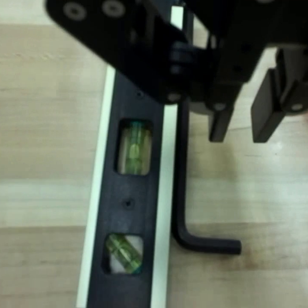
(1) In this picture, how far from the camera is the spot at column 73, row 275? Answer in m.
Solution: About 0.173 metres.
(2) In this picture, how far from the camera is the spot at column 235, row 128? Answer in m.
Solution: About 0.199 metres.
(3) In this picture, how far from the camera is the spot at column 78, row 234? Answer in m.
Solution: About 0.180 metres.
(4) In this picture, how far from the camera is the spot at column 240, row 136? Answer in m.
Solution: About 0.198 metres.
(5) Please estimate how far the spot at column 73, row 275 lies from the spot at column 235, row 128. Answer in m.
Solution: About 0.129 metres.
